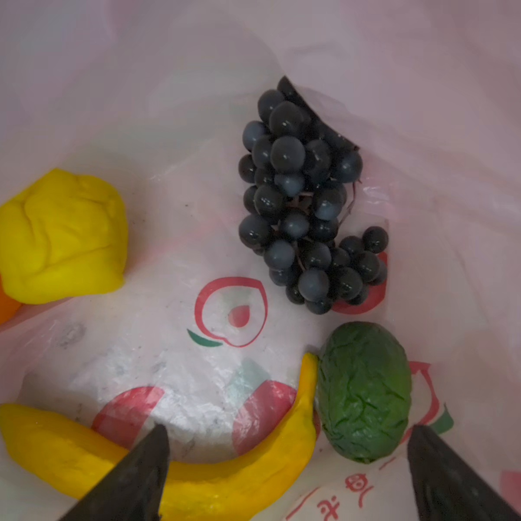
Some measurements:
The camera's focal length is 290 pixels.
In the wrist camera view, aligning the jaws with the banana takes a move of 5.7 centimetres to the left and 9.3 centimetres down.
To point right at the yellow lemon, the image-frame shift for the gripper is up.
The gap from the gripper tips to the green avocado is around 7.0 centimetres.
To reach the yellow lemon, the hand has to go left.
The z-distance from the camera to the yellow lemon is 14.4 centimetres.
